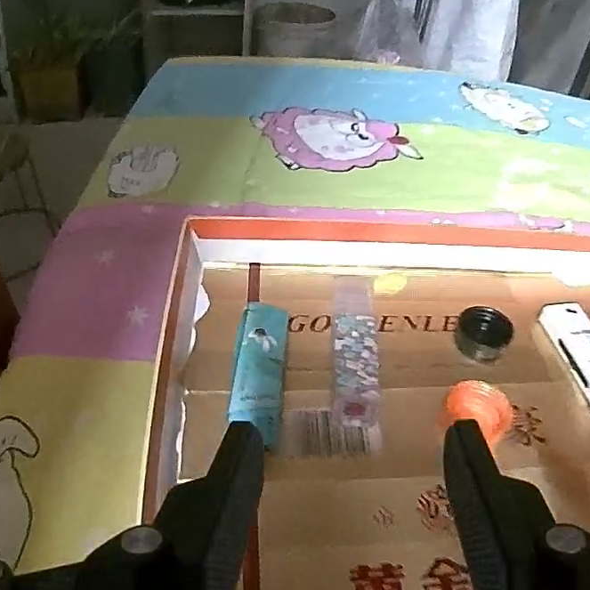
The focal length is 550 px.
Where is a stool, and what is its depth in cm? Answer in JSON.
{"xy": [0, 171], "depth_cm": 96.9}
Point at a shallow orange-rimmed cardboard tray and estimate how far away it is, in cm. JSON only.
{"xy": [427, 242], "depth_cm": 30.3}
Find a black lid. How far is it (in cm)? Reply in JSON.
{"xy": [482, 333], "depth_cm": 27.1}
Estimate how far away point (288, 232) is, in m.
0.289
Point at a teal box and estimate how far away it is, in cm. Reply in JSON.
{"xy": [260, 362], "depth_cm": 23.8}
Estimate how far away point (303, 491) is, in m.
0.208
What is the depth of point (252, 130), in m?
0.419
